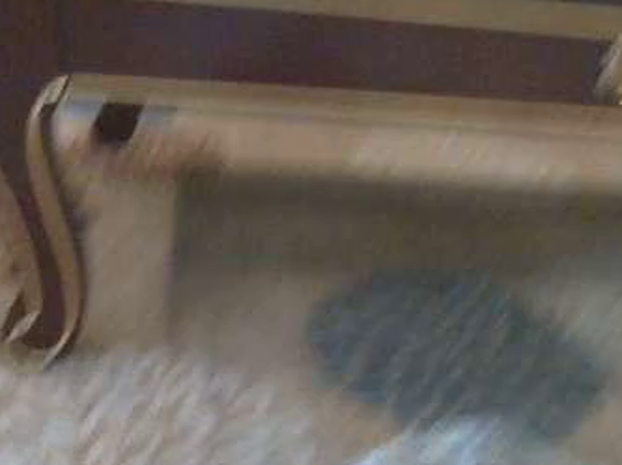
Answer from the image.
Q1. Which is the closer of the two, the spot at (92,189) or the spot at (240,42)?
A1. spot at (240,42)

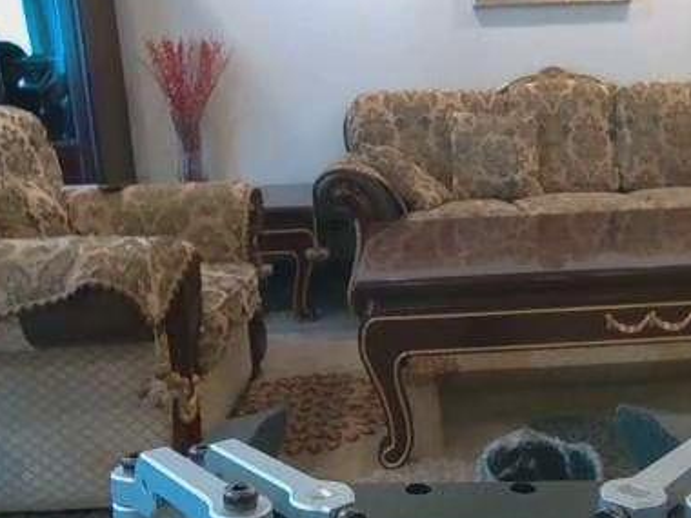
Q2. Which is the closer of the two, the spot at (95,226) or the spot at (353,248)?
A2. spot at (95,226)

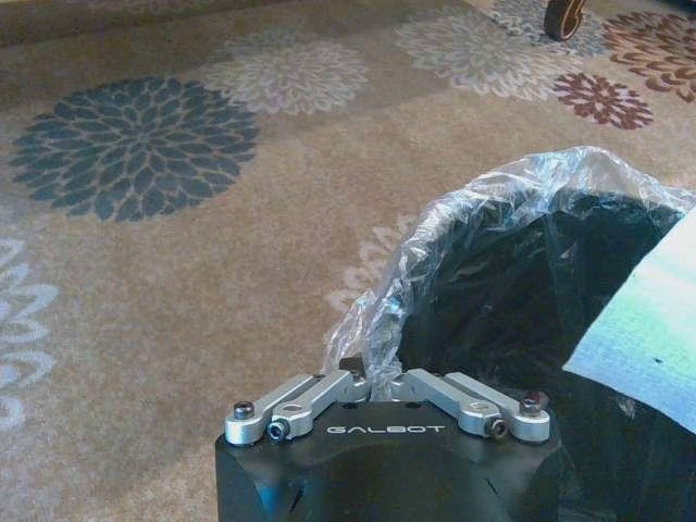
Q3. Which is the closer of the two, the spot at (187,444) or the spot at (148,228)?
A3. spot at (187,444)

